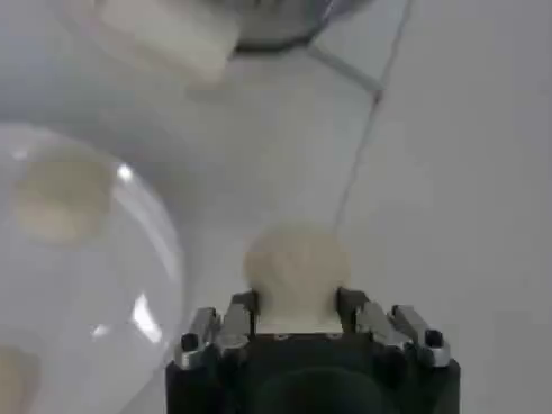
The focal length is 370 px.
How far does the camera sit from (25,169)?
35.3 cm

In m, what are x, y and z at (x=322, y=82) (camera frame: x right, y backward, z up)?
(0.069, -0.550, 0.186)

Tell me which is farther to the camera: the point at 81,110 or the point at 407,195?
the point at 407,195

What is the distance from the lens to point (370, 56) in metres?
0.60

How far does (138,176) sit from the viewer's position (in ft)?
1.37

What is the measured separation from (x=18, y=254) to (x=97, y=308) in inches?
3.70

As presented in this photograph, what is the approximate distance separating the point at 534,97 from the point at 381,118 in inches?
19.35

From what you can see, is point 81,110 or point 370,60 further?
point 370,60

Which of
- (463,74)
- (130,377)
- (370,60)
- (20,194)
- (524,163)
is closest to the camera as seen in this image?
(20,194)

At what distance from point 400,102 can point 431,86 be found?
0.294 feet

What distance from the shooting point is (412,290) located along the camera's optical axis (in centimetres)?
64.1

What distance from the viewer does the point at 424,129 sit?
658 mm

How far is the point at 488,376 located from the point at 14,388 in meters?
0.81

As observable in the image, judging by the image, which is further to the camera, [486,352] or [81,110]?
[486,352]

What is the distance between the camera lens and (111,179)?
383 millimetres

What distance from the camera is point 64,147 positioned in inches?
14.51

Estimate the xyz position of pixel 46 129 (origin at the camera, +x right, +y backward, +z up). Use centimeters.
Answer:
(-23.1, -37.1, 7.7)

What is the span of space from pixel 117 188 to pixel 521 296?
0.84 m

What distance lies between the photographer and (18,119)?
0.36m

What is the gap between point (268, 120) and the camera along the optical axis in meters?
0.50

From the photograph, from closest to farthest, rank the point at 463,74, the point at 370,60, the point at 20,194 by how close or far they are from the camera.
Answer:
1. the point at 20,194
2. the point at 370,60
3. the point at 463,74

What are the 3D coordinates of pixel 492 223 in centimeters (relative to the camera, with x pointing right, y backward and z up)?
(45.8, -76.0, -3.5)

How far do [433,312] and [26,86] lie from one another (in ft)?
2.27
